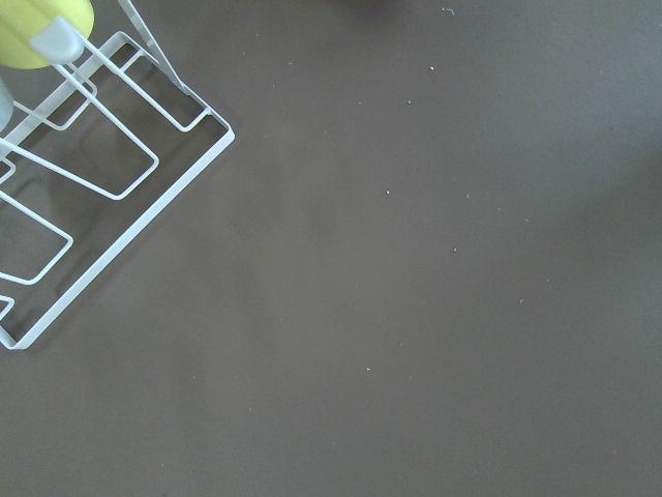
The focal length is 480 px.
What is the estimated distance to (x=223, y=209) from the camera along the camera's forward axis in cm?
36.8

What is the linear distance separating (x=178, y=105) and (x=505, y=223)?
0.890ft

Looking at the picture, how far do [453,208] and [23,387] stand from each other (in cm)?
34.0

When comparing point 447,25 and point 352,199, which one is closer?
point 352,199

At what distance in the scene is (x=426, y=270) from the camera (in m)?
0.354

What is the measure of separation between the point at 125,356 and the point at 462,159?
29.0 centimetres

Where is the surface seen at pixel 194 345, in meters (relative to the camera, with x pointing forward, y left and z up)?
(0.347, 0.098, -0.068)

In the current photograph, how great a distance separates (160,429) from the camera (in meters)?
0.336

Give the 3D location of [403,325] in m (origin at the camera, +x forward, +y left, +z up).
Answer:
(0.346, -0.052, -0.053)

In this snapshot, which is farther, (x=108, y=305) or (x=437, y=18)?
(x=437, y=18)

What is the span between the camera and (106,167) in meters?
0.376

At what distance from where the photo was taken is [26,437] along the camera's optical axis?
0.337m

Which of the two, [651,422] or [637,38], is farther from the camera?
[637,38]

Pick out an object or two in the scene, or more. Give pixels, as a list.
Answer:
- wire rack [83,177]

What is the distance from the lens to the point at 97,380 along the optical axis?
1.129ft

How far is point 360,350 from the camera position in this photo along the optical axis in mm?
343

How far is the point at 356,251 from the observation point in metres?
0.358

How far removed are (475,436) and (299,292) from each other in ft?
0.516
